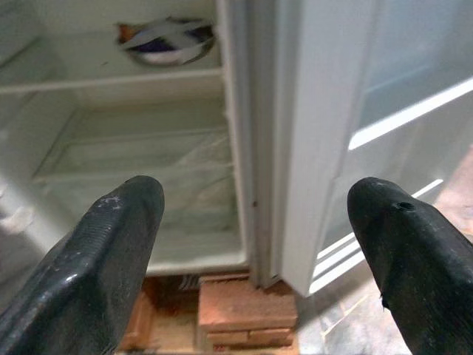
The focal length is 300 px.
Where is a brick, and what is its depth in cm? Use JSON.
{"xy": [230, 305], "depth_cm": 64.4}
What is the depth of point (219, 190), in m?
0.61
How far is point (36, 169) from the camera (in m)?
0.56
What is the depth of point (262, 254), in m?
0.55
